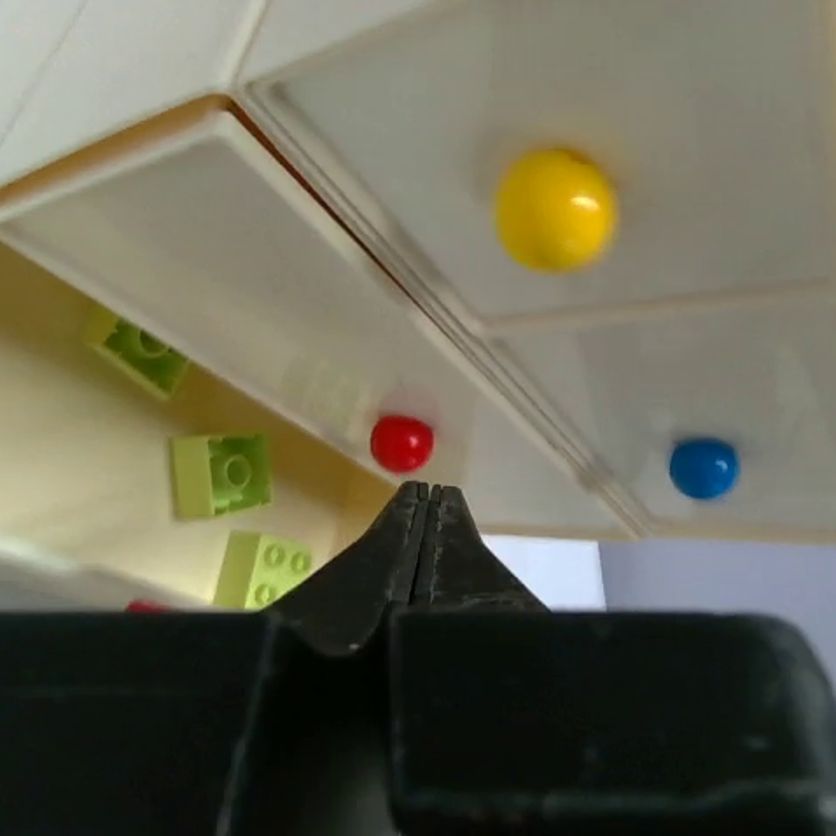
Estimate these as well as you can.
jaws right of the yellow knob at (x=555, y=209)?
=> Nope.
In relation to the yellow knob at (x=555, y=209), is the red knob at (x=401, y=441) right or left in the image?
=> Left.
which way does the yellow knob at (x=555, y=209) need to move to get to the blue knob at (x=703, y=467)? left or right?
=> Right.
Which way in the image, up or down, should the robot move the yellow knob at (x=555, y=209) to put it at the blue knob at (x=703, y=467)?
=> Down.
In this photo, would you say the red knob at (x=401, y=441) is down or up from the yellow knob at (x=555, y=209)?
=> Down.
